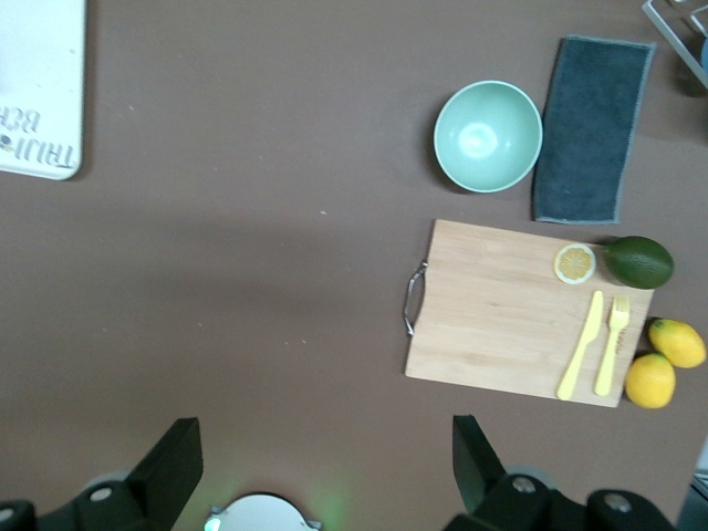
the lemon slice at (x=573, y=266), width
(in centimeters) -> 5.7 cm
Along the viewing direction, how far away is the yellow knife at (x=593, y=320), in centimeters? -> 61.6 cm
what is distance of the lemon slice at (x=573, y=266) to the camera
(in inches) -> 23.6 in
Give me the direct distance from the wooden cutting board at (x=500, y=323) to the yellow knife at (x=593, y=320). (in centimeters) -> 13.4 cm
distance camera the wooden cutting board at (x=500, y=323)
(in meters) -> 0.619 m
